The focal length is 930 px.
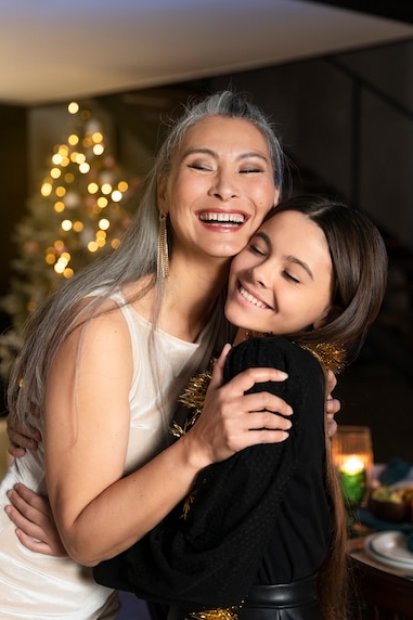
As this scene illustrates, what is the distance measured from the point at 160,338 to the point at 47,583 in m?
0.51

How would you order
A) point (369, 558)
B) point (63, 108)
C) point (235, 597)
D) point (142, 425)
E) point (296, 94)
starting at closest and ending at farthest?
point (235, 597)
point (142, 425)
point (369, 558)
point (63, 108)
point (296, 94)

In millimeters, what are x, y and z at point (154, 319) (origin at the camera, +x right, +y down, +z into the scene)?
(-93, 16, 1653)

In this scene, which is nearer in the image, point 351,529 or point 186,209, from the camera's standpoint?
point 186,209

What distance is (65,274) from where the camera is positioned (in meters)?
6.78

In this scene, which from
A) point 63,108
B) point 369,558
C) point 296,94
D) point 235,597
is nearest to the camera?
point 235,597

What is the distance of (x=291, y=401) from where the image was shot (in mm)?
1333

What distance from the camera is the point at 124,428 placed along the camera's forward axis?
1.50m

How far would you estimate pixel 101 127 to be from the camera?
9374 mm

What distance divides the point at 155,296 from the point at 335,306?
1.08 ft

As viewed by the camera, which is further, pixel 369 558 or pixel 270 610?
pixel 369 558

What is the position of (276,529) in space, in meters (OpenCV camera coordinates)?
(0.10, 0.33, 1.37)

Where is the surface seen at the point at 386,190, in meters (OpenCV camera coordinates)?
(2.04, -1.36, 10.52)

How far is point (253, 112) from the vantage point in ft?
5.85

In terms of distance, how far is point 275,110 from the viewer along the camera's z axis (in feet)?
35.7

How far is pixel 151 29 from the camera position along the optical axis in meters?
5.20

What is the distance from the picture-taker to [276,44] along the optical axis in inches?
224

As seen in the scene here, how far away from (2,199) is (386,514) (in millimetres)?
6659

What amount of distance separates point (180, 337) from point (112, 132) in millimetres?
8043

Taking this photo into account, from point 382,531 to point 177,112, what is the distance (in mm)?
6633

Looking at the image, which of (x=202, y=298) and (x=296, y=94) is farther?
(x=296, y=94)

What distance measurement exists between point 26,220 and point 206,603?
22.6 feet

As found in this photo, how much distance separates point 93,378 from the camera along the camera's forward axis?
4.84ft
